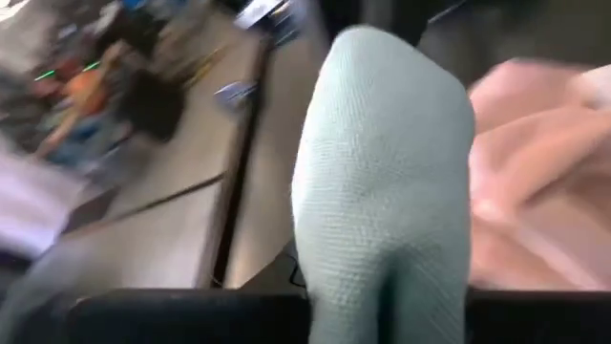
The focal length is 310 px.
How long would a straight line from the surface at (191, 174) to the bunched cloth located at (383, 182) be in metres?
3.11

How long would a straight line from the surface at (303, 259) to the surface at (34, 191) be in metres?
4.93

How long would a straight line from the surface at (285, 116) to the surface at (531, 251) be in metres?
0.38

How long would a straight line from the surface at (183, 147) to the surface at (50, 124) be in metres?
1.66

ok so the surface at (285, 116) and the bunched cloth located at (383, 182), which one is further away from the camera in this shot
surface at (285, 116)

